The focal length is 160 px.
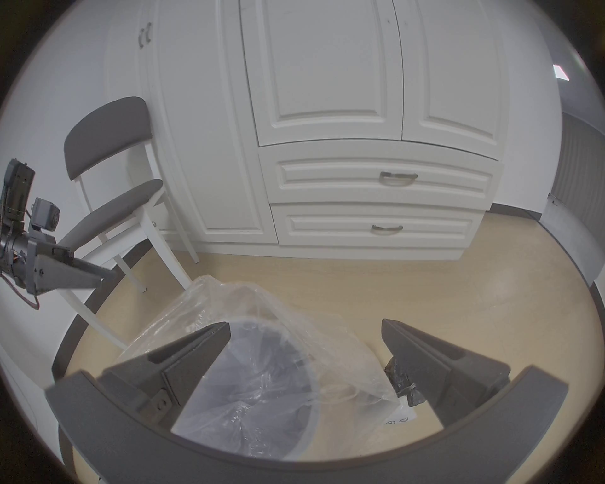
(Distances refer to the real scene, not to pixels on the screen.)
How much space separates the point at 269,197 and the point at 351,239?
32.1 cm

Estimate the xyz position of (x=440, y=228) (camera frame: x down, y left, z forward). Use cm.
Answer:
(-5.1, -49.1, 47.4)

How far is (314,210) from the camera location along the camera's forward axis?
20.79 inches

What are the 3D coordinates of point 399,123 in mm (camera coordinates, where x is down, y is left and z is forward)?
(-307, -250, 326)

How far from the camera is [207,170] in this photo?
490mm

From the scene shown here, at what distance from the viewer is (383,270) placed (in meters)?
0.585

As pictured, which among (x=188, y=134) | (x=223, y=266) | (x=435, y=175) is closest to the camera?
(x=435, y=175)

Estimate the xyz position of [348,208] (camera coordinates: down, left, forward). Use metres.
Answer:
(-0.107, -0.146, 0.502)

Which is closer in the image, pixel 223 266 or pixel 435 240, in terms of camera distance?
pixel 435 240

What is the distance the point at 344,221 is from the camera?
535 mm

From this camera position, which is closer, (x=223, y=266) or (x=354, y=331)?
(x=354, y=331)

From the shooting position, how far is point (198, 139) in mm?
422

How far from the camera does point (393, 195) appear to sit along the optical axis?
0.437m

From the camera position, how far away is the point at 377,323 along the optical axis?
1.394ft

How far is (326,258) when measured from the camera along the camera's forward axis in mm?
664

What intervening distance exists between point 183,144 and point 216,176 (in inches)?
6.85

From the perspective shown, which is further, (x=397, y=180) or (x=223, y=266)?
(x=223, y=266)

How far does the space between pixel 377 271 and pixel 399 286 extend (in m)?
0.102

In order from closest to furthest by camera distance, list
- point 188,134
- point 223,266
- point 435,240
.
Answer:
point 188,134
point 435,240
point 223,266

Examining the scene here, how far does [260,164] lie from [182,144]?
1.024 feet

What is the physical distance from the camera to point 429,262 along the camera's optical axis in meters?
0.579

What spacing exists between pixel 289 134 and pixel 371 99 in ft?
0.765

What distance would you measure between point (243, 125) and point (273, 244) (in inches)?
17.11
